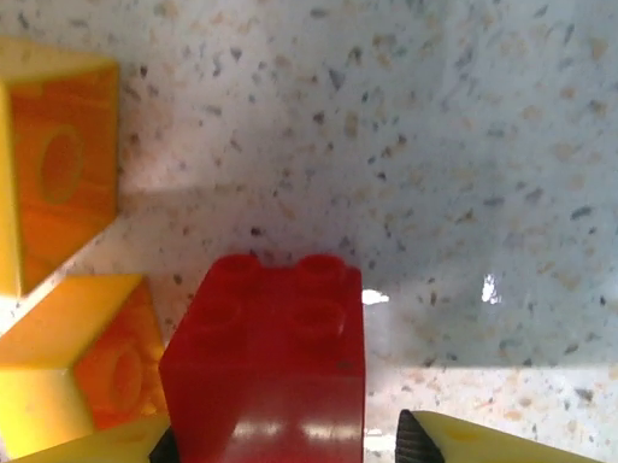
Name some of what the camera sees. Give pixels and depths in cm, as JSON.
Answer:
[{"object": "small red brick", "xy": [272, 363], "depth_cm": 7.1}]

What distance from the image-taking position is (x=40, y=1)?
8.0 cm

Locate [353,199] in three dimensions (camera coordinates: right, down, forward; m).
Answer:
(0.008, -0.006, 0.090)

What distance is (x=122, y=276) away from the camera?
0.100 meters

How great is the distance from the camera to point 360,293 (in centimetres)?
8.8

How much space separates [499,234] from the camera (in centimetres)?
9.0

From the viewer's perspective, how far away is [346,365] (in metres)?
0.071

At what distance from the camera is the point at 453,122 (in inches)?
3.26

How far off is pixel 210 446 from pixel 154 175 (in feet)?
0.167

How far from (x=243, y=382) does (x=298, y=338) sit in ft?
0.036

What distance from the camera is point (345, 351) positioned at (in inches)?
2.92

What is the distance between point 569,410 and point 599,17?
8.0 centimetres

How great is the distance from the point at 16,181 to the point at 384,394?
0.283 feet

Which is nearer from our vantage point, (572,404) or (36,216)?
(36,216)

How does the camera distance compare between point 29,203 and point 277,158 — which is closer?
point 29,203

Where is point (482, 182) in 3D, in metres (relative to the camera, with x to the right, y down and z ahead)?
(0.031, -0.009, 0.087)

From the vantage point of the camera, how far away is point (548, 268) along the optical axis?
92 mm
